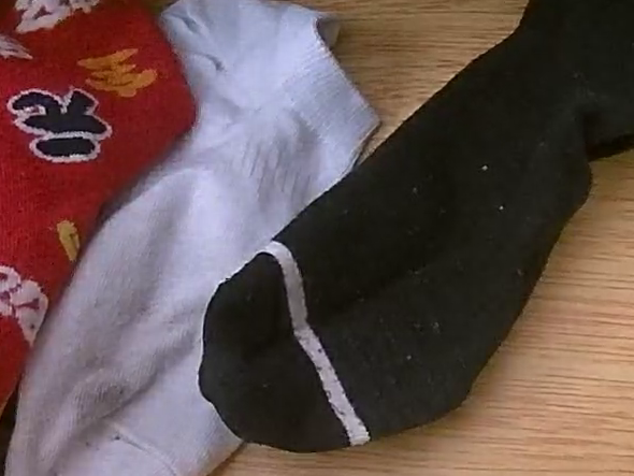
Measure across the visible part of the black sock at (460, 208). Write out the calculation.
Actual size: about 5.1 cm
Edge pixels: (389, 139), (536, 282)
Size in the image = sqrt((536 - 389)^2 + (282 - 139)^2) = 205 px
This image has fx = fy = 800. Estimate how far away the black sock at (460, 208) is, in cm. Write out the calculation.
Depth = focal length * actual size / size in the image = 800 * 5.1 / 205 = 19.9 cm
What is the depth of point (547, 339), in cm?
20.8
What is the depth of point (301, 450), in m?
0.187
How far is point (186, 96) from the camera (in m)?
0.219
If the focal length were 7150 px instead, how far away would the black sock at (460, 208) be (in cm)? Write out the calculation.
Depth = focal length * actual size / size in the image = 7150 * 5.1 / 205 = 177.9 cm
